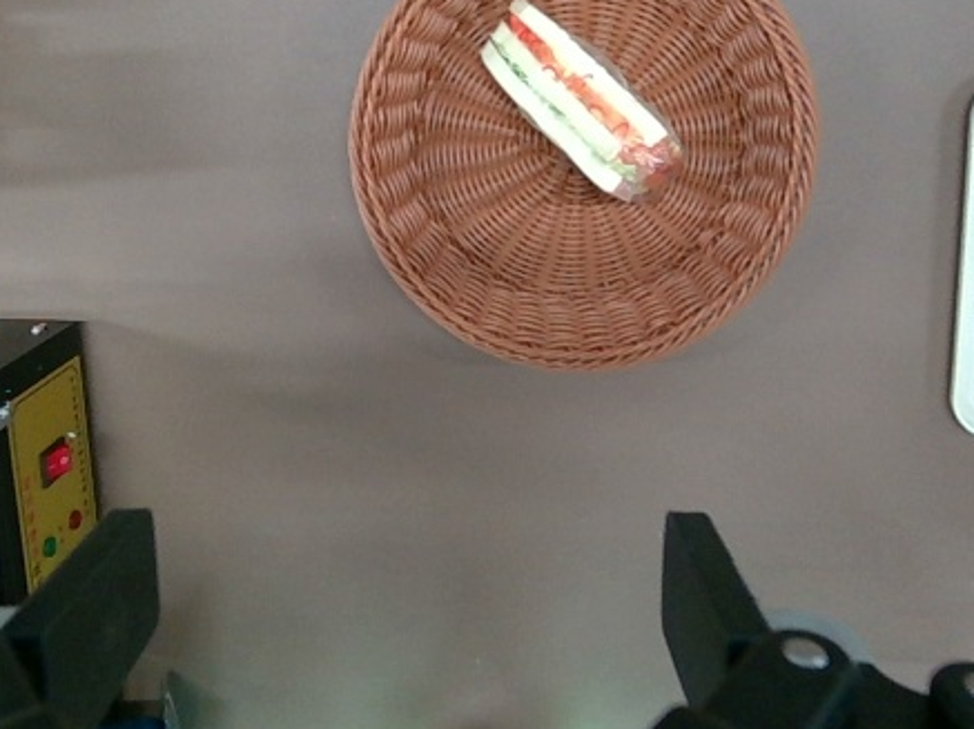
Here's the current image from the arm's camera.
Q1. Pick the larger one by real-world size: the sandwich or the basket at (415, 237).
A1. the basket

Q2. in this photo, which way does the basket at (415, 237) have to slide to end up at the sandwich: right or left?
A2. right

